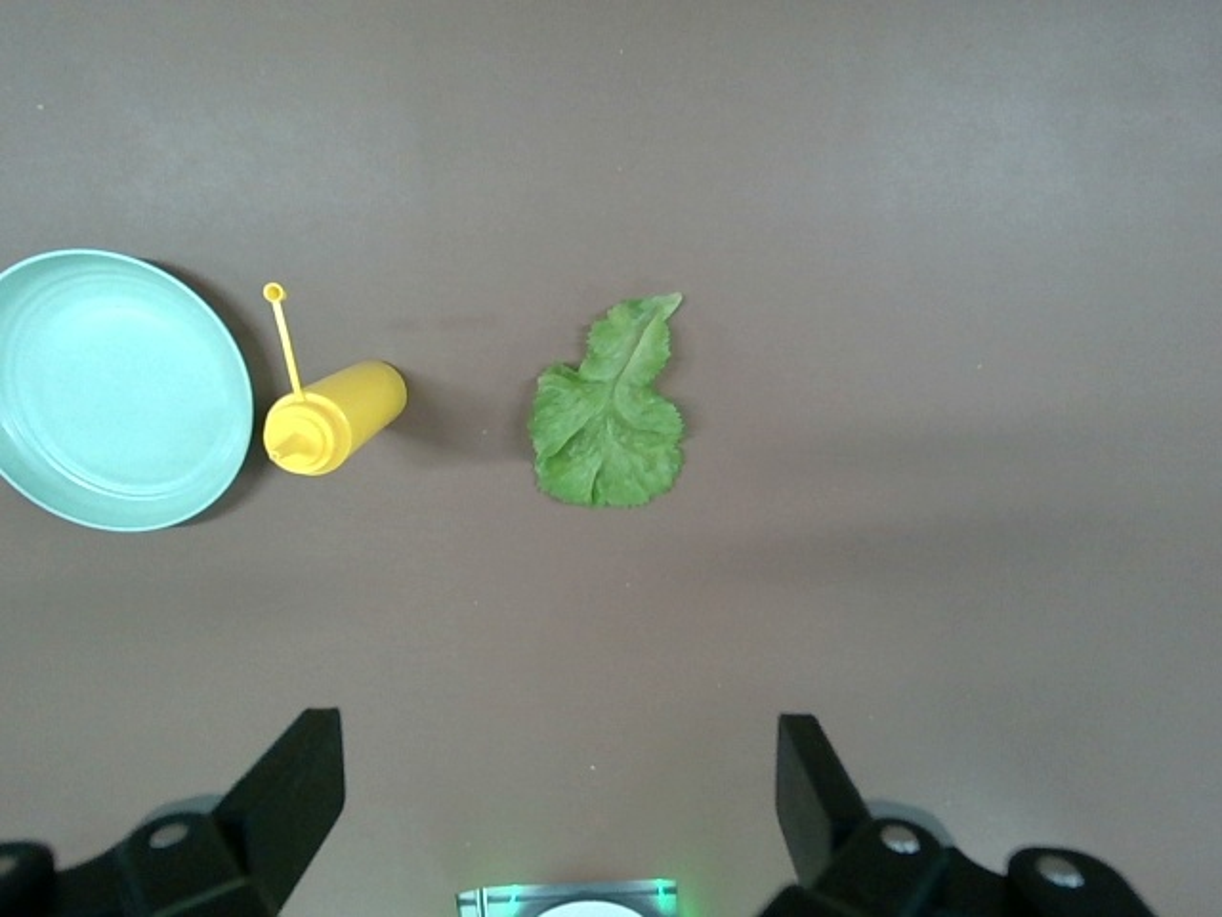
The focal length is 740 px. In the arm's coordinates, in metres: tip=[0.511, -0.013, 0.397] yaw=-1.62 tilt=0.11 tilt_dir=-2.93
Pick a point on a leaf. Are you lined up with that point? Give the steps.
Leaf: at (604, 430)
Going straight down, the gripper lands at: (580, 427)
Offset right in the image ~ 0.017 m
Offset up in the image ~ -0.003 m
Image right, in the arm's axes = (cos(yaw), sin(yaw)) = (cos(-1.62), sin(-1.62)) = (-0.049, -0.999)
Image up, in the arm's axes = (-sin(yaw), cos(yaw)) = (0.999, -0.049)
Move = offset right * image right + offset up * image up = 0.017 * (-0.049, -0.999) + (-0.003) * (0.999, -0.049) = (-0.004, -0.017) m
New position = tip + move = (0.511, -0.013) + (-0.004, -0.017) = (0.507, -0.030) m
Distance to move = sqrt((-0.004)**2 + (-0.017)**2) = 0.017 m
Lined up (within 0.02 m)? 0.017 < 0.02, so yes
